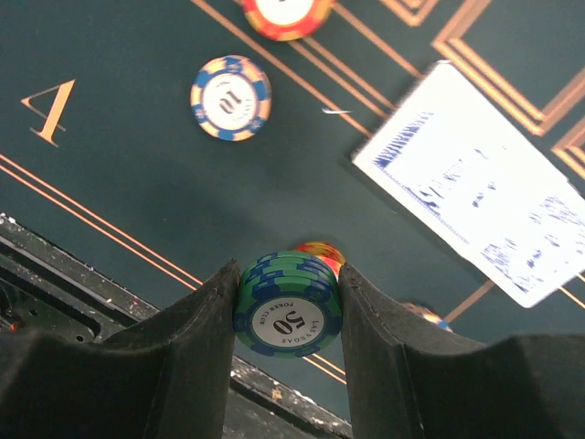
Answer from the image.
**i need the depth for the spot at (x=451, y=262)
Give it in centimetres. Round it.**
Around 23 centimetres.

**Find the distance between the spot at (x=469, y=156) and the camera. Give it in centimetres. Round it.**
Approximately 19 centimetres.

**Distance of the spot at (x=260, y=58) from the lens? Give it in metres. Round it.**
0.19 metres.

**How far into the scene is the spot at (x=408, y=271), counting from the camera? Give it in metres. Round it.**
Its depth is about 0.24 metres.

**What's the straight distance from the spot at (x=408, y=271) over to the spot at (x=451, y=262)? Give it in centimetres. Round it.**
Estimated: 3 centimetres.

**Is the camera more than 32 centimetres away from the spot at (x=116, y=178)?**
No

